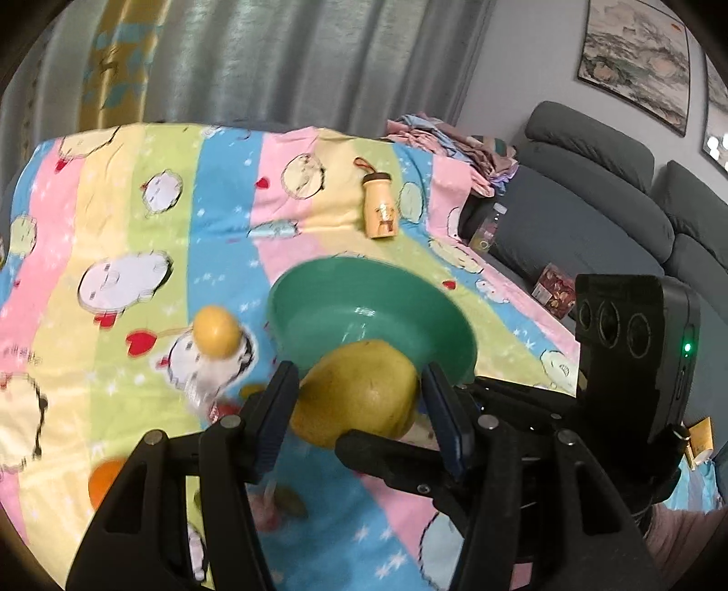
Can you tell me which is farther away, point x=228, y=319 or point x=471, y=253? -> point x=471, y=253
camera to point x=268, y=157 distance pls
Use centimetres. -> 47.0
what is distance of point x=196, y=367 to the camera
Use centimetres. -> 24.2
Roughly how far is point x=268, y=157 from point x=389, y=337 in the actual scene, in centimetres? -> 40.6
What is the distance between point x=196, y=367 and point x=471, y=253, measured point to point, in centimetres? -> 71.7
